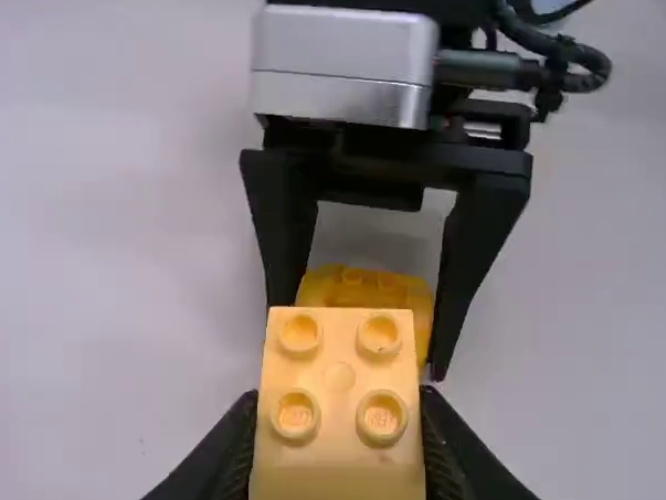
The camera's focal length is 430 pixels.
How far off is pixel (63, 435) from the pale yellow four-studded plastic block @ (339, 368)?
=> It comes to 14.5 centimeters.
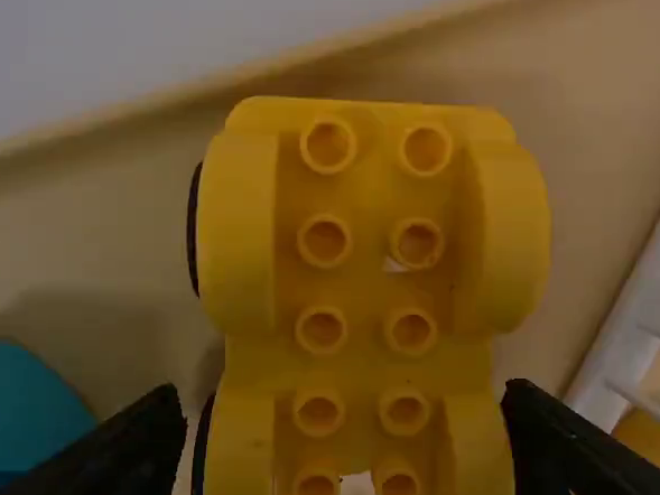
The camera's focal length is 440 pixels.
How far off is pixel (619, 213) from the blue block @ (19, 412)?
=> It comes to 13.5 centimeters.
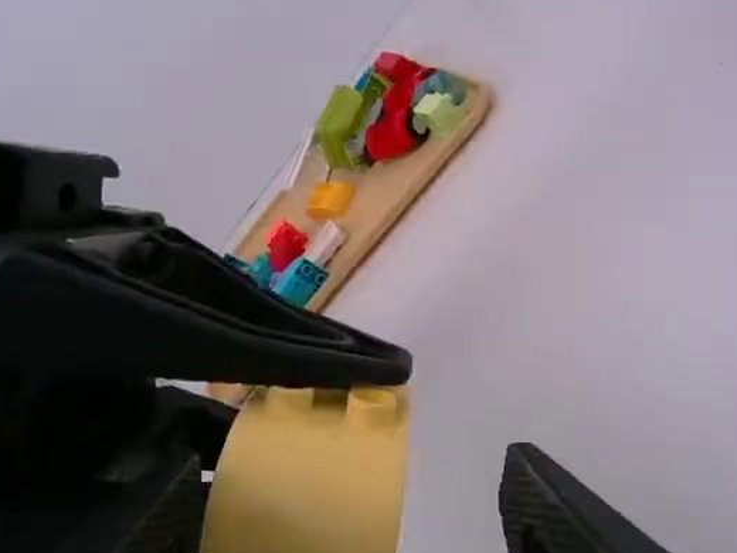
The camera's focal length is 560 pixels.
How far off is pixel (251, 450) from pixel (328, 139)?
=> It comes to 47.2 centimeters.
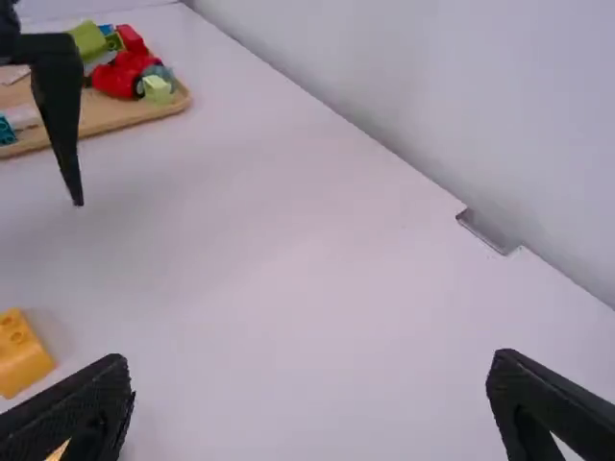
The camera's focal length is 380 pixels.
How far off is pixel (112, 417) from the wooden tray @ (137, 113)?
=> It comes to 45.2 centimeters.
